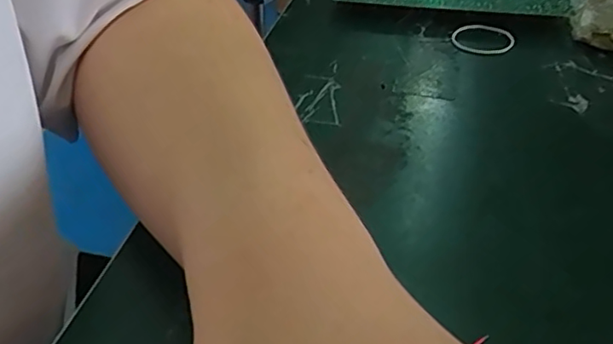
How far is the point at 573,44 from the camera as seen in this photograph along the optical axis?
407 mm

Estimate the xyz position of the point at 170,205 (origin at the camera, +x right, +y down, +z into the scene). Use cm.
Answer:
(-4.5, 1.1, 19.7)

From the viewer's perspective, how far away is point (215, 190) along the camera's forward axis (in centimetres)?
18.0

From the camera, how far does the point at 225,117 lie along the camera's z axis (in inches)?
8.32

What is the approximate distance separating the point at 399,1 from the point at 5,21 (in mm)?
303

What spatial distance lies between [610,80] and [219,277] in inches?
12.77

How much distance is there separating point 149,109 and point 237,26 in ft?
0.282

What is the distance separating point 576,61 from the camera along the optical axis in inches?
15.35

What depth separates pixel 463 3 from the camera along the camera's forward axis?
0.441 meters

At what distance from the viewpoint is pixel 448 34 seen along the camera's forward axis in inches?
16.74

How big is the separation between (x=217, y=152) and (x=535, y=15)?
13.02 inches

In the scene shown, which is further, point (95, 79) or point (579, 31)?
point (579, 31)

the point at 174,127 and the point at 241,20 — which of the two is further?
the point at 241,20

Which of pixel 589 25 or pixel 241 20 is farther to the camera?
pixel 589 25

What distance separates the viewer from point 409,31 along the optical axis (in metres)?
0.437

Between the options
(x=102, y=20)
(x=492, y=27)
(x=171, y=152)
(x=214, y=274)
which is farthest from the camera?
(x=492, y=27)

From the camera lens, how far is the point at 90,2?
10.83 inches

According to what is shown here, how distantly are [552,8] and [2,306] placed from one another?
40.1 centimetres

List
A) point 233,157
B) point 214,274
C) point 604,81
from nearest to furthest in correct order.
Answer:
1. point 214,274
2. point 233,157
3. point 604,81

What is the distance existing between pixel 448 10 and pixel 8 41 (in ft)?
1.051

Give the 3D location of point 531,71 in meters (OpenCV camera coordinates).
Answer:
(0.150, -0.067, 0.381)

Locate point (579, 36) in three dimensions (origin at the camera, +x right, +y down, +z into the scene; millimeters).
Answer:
(194, -96, 405)

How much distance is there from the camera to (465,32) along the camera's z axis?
0.422 m
